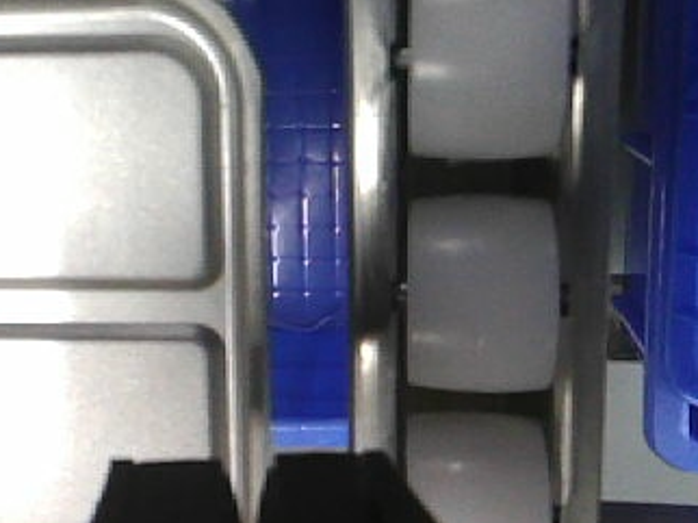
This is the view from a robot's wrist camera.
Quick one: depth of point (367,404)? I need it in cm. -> about 17.2 cm
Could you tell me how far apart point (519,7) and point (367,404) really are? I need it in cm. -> about 6.5 cm
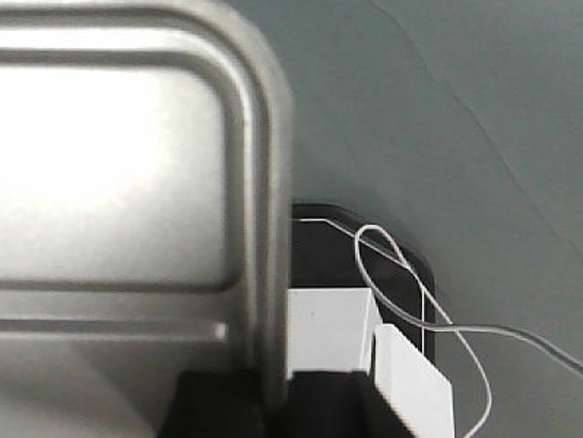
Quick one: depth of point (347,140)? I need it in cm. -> about 105.3 cm
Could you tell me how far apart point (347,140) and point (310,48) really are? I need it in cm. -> about 14.1 cm
